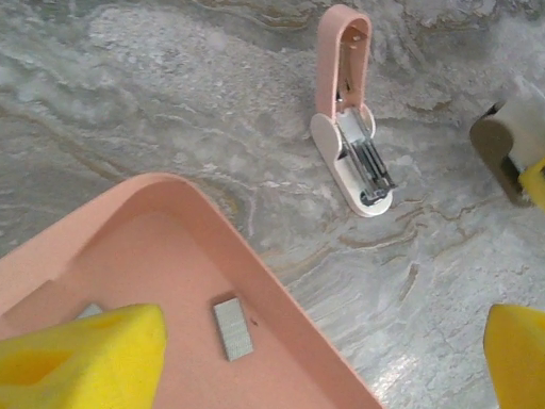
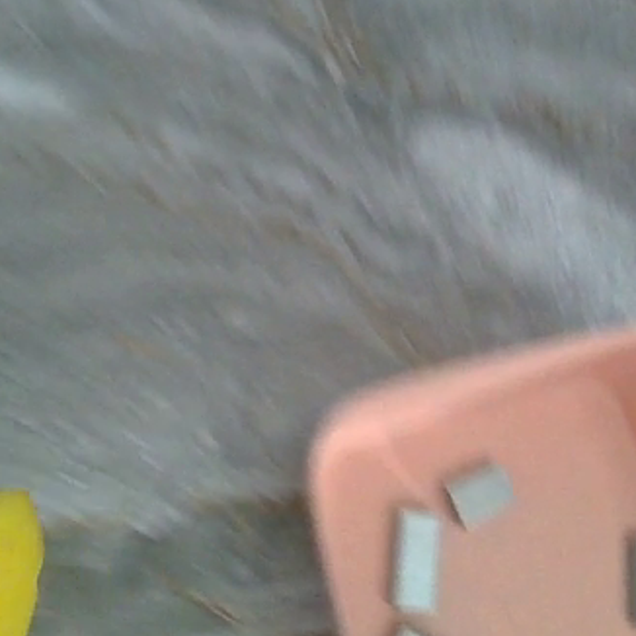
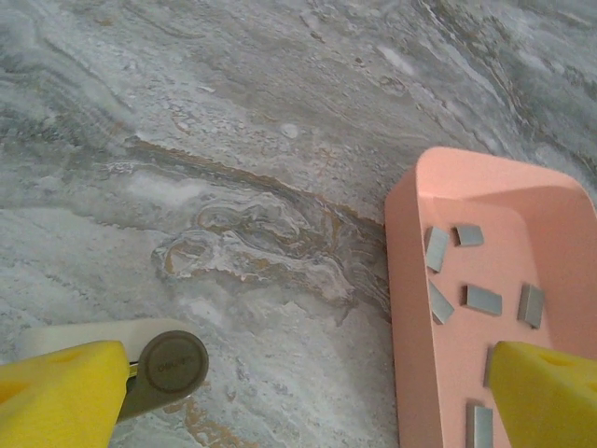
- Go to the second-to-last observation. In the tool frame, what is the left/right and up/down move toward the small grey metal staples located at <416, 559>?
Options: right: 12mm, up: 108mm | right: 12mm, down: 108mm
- right: 12mm, down: 108mm
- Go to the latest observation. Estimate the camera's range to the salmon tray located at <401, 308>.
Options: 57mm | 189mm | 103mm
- 189mm
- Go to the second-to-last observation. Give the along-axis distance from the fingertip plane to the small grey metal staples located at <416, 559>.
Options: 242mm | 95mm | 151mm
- 95mm
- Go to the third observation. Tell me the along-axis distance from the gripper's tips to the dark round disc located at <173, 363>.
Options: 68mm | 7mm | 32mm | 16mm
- 32mm
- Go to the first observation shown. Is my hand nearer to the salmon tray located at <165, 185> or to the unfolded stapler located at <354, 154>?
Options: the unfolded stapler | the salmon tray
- the salmon tray
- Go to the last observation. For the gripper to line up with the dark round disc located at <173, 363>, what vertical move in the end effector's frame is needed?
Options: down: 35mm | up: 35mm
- down: 35mm
